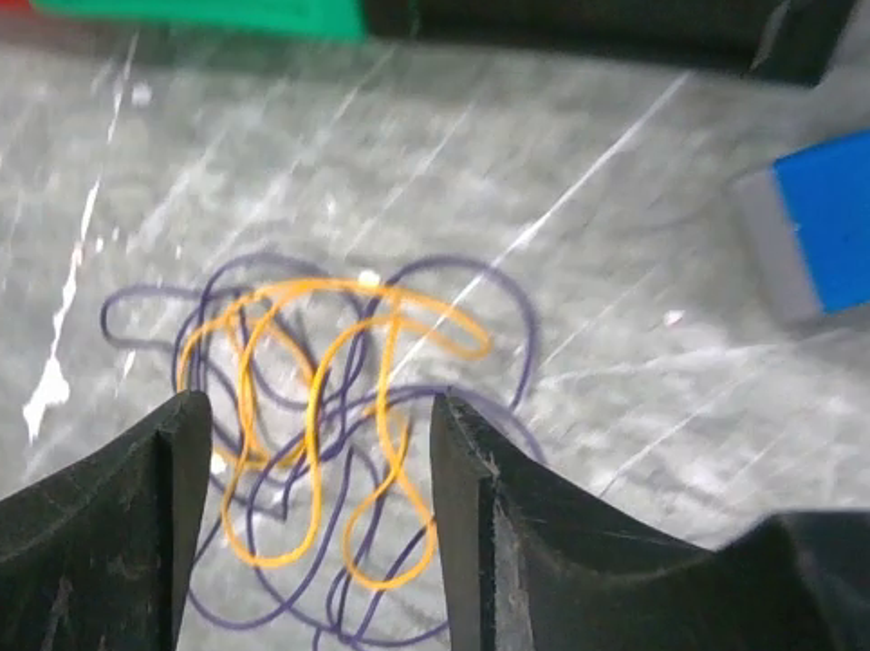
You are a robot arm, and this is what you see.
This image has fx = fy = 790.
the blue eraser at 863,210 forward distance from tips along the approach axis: 6.7 cm
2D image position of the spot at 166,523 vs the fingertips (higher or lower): lower
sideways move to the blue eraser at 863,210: 13.7 cm right
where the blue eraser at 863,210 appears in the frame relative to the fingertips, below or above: above
